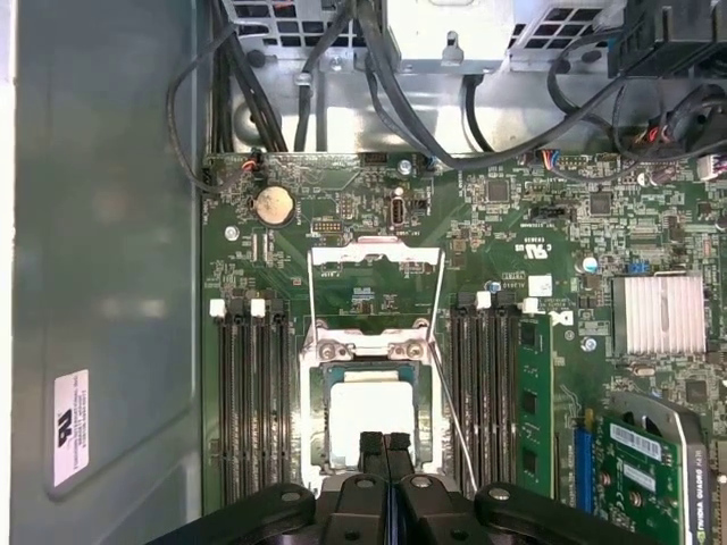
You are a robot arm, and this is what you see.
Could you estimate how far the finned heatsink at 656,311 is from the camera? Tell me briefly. The finned heatsink at 656,311 sits 23.8 centimeters from the camera.
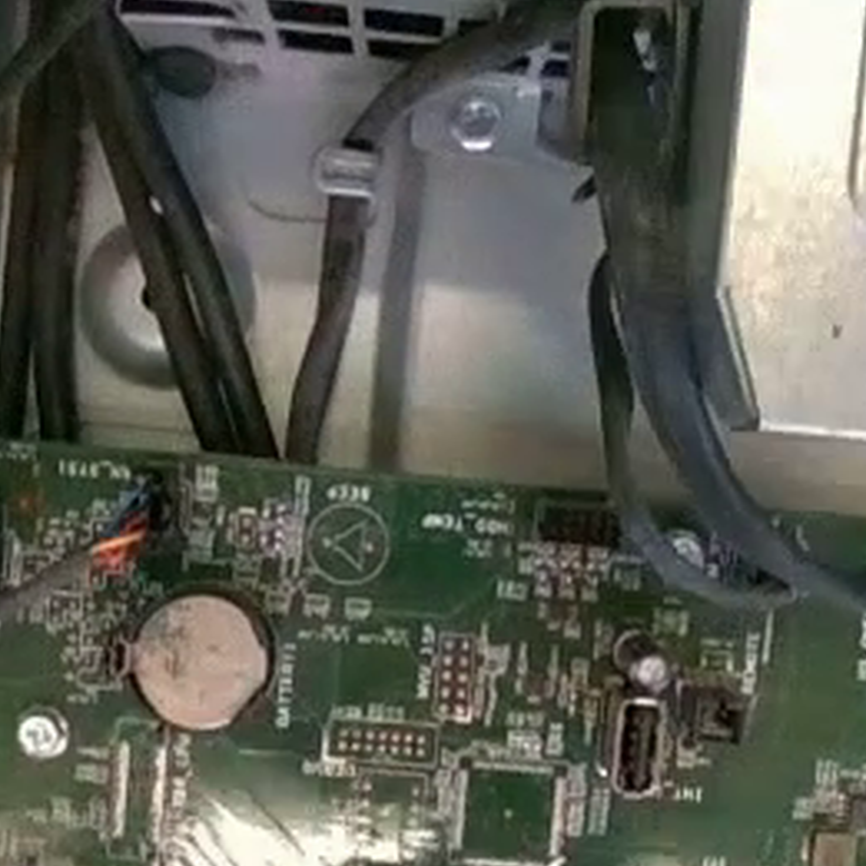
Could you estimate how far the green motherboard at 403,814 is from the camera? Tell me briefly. The green motherboard at 403,814 sits 20.3 centimeters from the camera.
